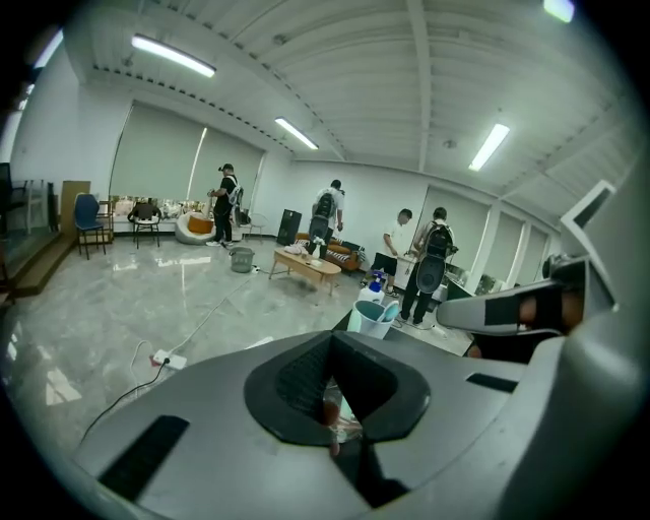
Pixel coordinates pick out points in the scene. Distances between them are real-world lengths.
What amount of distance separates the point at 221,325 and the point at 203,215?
9.543 feet

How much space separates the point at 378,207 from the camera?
11.326 ft

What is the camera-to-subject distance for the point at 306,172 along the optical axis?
4.17 metres

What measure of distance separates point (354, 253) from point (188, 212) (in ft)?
12.02

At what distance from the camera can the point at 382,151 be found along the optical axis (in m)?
2.87

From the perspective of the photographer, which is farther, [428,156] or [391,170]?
[391,170]

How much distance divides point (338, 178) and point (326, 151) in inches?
32.65

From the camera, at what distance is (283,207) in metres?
4.59

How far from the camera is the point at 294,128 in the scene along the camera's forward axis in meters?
2.19

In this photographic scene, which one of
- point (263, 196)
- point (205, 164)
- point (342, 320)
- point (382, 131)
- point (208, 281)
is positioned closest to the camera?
point (342, 320)

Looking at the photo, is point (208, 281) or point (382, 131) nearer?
point (208, 281)

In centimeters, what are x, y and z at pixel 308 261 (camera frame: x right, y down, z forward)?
(-26.5, 5.1, 192.0)

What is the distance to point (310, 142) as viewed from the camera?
267.9 centimetres

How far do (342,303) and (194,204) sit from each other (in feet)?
12.50

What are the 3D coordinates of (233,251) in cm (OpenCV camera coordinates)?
(-134.7, -8.6, 194.6)

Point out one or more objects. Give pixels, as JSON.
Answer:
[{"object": "glass", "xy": [341, 425]}]

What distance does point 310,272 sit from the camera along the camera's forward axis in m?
1.76

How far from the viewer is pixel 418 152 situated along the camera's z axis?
2.37 metres
